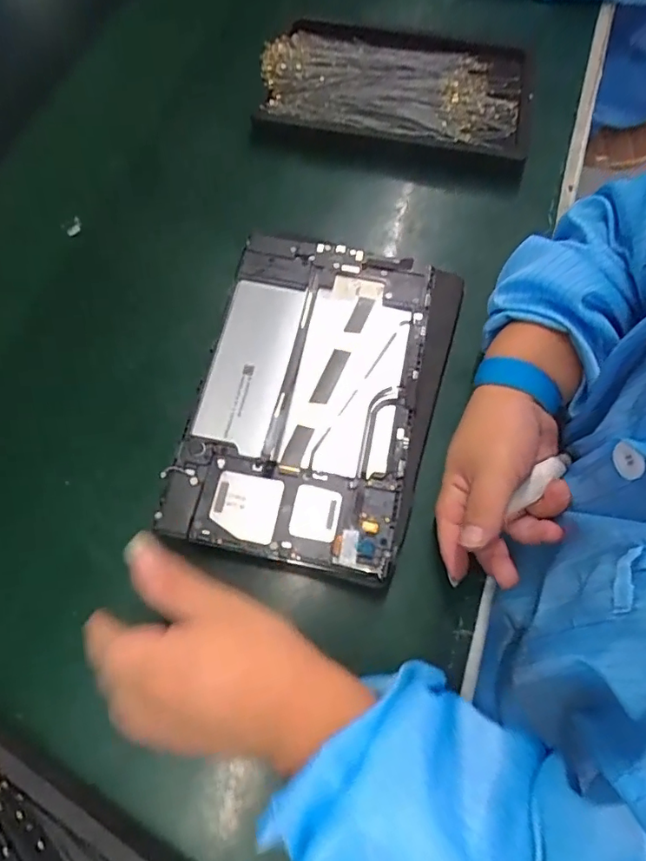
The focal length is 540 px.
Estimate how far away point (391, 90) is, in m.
0.47
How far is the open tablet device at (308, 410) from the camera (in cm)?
37.4
